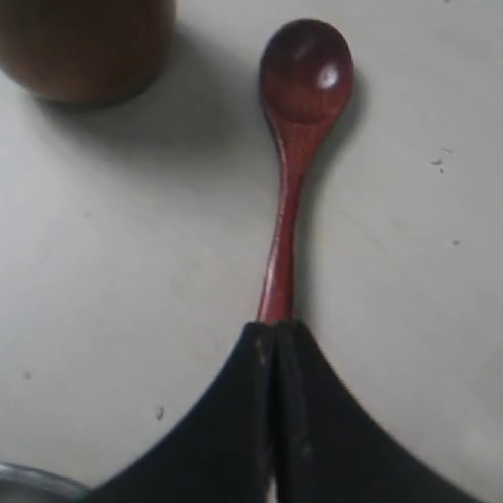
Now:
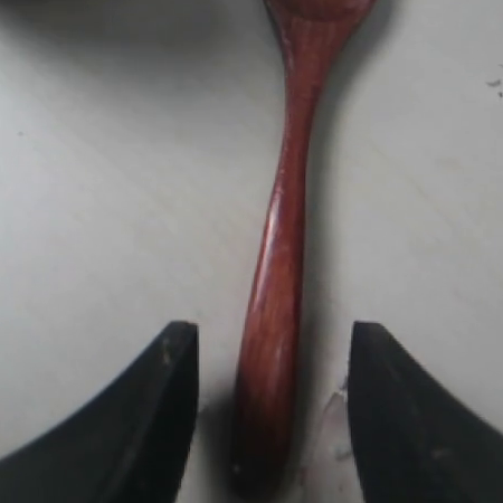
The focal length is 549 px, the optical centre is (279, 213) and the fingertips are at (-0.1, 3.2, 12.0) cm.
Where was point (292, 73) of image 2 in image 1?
[284, 164]
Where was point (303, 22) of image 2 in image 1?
[291, 126]
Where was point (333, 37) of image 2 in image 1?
[314, 136]
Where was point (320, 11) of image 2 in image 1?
[304, 117]
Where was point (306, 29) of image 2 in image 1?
[294, 130]
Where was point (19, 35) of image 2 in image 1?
[84, 141]
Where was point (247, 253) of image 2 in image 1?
[252, 298]
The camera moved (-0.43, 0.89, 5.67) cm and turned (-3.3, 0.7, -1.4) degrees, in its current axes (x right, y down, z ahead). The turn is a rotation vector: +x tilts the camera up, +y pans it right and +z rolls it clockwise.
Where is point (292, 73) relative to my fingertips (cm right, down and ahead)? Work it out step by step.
Match in image 1: (284, 164)
Lens distortion: small
With the camera's turn undone = (284, 164) rotated by (3.3, -0.7, 1.4) degrees = (279, 132)
Parallax in y = 132 - 73 = 59 px
Pixels from centre = 132 - 213 = -81 px
Depth = (focal length × move down - pixels from centre × move ahead) / parallax = (549 × 0.89 - (-81) × 5.67) / 59 = (488.61 - (-459.27)) / 59 = 947.88 / 59 = 16.1 cm
Right of the camera = (x - centre x) × depth / focal length = (292 - 279) × 16.1 / 549 = 0.4 cm
Down from the camera = (y - centre y) × depth / focal length = (73 - 213) × 16.1 / 549 = -4.1 cm
From the fingertips = (right, down, depth) - fingertips = (0.4, -4.1, 16.1) - (-0.1, 3.2, 12.0) = (0.5, -7.3, 4.1) cm
Between the fingers? no
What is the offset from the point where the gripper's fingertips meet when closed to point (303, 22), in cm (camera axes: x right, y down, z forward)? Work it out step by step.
Match in image 1: (291, 126)
Lens distortion: small
With the camera's turn undone = (291, 126) rotated by (3.3, -0.7, 1.4) degrees = (287, 94)
Parallax in y = 94 - 22 = 72 px
Pixels from centre = 94 - 213 = -119 px
Depth = (focal length × move down - pixels from centre × move ahead) / parallax = (549 × 0.89 - (-119) × 5.67) / 72 = (488.61 - (-674.73)) / 72 = 1163.34 / 72 = 16.2 cm
Right of the camera = (x - centre x) × depth / focal length = (303 - 279) × 16.2 / 549 = 0.7 cm
Down from the camera = (y - centre y) × depth / focal length = (22 - 213) × 16.2 / 549 = -5.6 cm
From the fingertips = (right, down, depth) - fingertips = (0.7, -5.6, 16.2) - (-0.1, 3.2, 12.0) = (0.8, -8.8, 4.2) cm
Between the fingers? no
